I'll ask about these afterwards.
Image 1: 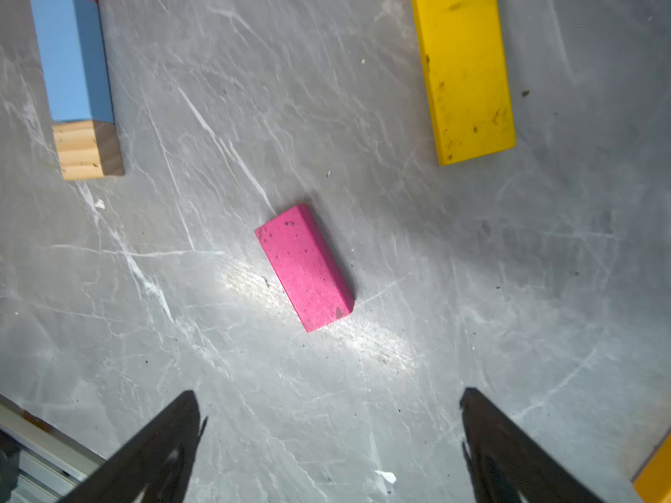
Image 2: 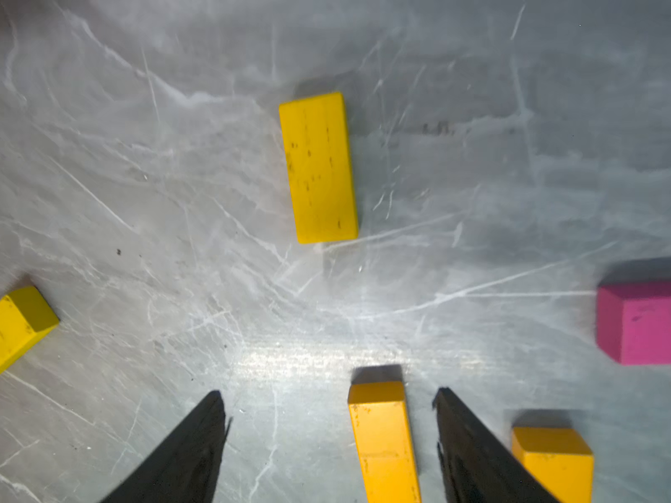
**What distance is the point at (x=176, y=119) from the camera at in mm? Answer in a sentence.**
Relative to the camera, the point at (x=176, y=119) sits at a depth of 146 millimeters.

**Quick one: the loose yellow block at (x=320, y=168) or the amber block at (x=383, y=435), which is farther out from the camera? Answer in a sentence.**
Of the amber block at (x=383, y=435) and the loose yellow block at (x=320, y=168), the more remote from the camera is the amber block.

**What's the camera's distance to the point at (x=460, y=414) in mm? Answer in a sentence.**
The camera sees the point at (x=460, y=414) at a depth of 81 millimeters.

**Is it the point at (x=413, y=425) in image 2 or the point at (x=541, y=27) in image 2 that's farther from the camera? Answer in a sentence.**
Of the point at (x=413, y=425) in image 2 and the point at (x=541, y=27) in image 2, the one sitting further away is the point at (x=413, y=425) in image 2.

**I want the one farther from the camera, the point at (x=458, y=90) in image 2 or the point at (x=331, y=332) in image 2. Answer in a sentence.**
Of the point at (x=458, y=90) in image 2 and the point at (x=331, y=332) in image 2, the more distant from the viewpoint is the point at (x=331, y=332) in image 2.

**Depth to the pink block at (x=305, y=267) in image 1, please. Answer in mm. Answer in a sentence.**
Looking through the camera, the pink block at (x=305, y=267) in image 1 is about 148 millimeters away.

